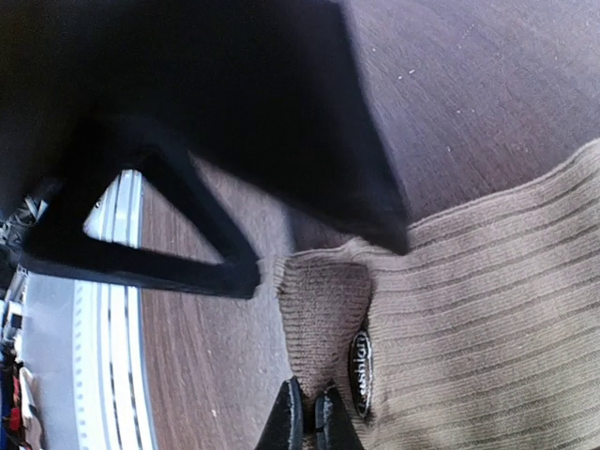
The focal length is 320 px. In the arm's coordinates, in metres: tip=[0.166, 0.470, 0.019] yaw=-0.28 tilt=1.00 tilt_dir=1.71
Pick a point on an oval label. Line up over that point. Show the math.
Oval label: at (361, 352)
Going straight down, the gripper lands at: (321, 391)
Error right in the picture ~ 0.018 m
Error up in the picture ~ 0.013 m
Picture right, in the arm's axes = (cos(yaw), sin(yaw)) = (cos(-0.28), sin(-0.28)) = (0.961, -0.276)
Picture up, in the arm's axes = (-sin(yaw), cos(yaw)) = (0.276, 0.961)
Move = error right * picture right + error up * picture up = 0.018 * (0.961, -0.276) + 0.013 * (0.276, 0.961) = (0.021, 0.008) m
New position = tip + move = (0.166, 0.470) + (0.021, 0.008) = (0.187, 0.478) m
Length of the move = sqrt(0.021**2 + 0.008**2) = 0.022 m
Lined up before moving (within 0.02 m)? 0.022 >= 0.02, so no
